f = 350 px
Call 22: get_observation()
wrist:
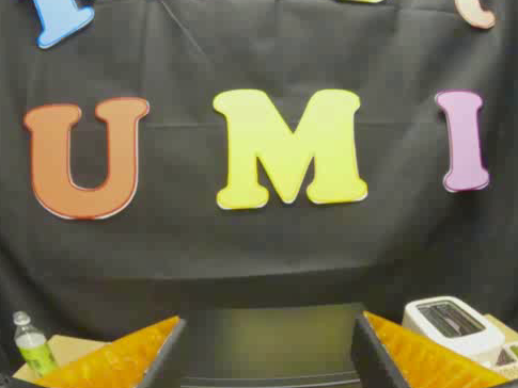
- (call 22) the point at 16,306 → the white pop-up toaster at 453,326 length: 99.0 centimetres.
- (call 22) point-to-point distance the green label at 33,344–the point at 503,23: 157.0 centimetres.
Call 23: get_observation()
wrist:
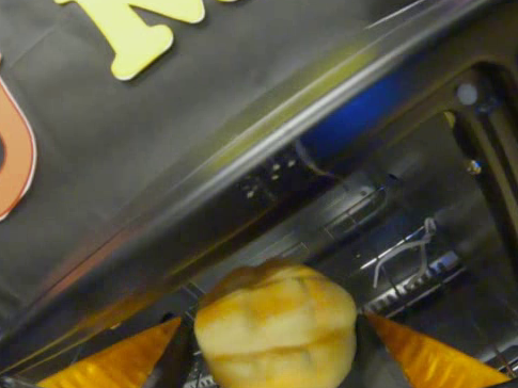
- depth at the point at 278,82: 45.0 centimetres.
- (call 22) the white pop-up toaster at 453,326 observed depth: 47.8 centimetres.
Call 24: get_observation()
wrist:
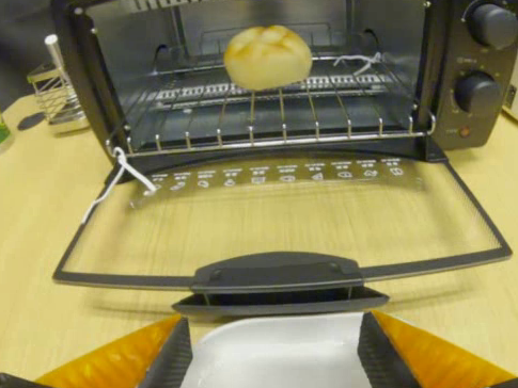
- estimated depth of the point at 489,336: 14.6 centimetres.
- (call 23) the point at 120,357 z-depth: 10.3 centimetres.
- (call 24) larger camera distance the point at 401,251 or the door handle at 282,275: The point at 401,251.
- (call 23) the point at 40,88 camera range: 47.9 centimetres.
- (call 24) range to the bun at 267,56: 23.7 centimetres.
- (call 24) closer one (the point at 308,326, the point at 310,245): The point at 308,326.
